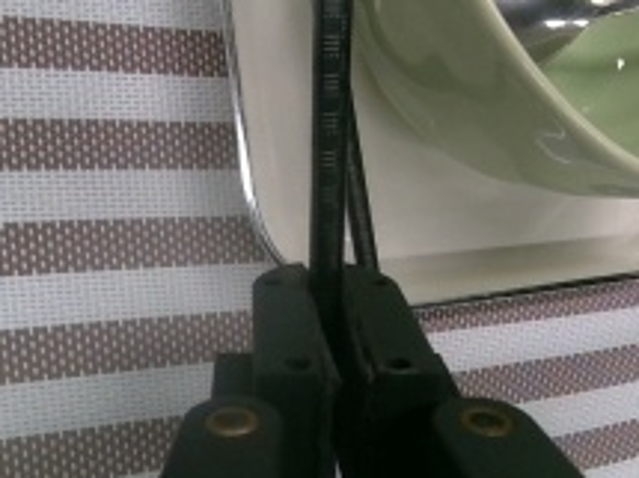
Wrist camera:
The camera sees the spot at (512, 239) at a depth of 7.4in.
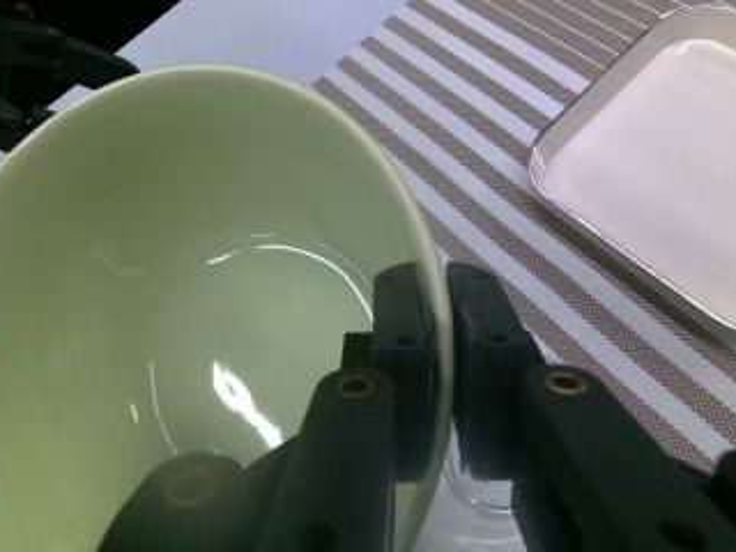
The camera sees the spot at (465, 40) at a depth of 13.0in.
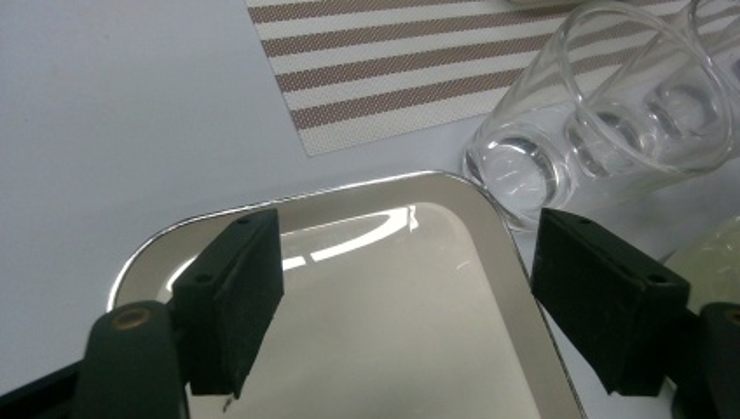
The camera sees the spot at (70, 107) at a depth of 6.4in.
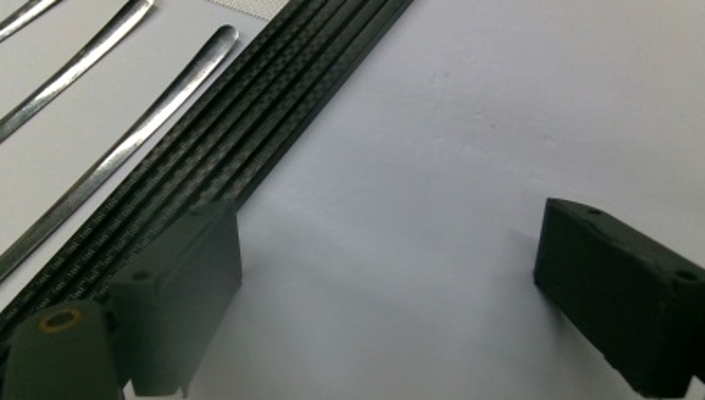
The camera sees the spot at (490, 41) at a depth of 5.6in.
